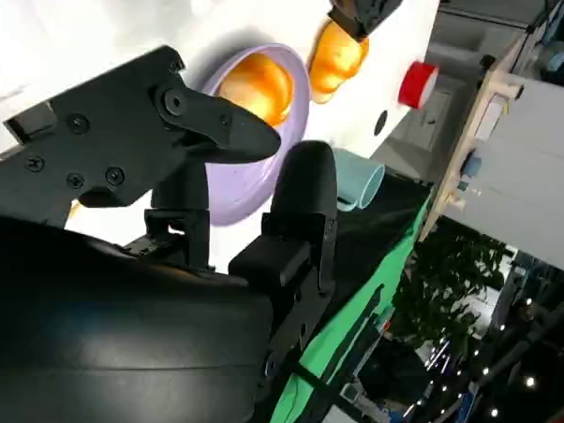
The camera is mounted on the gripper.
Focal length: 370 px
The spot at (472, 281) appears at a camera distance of 3.14 metres.
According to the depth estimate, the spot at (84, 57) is 0.22 metres from the camera.
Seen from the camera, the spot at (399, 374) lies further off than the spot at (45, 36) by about 2.98 metres.
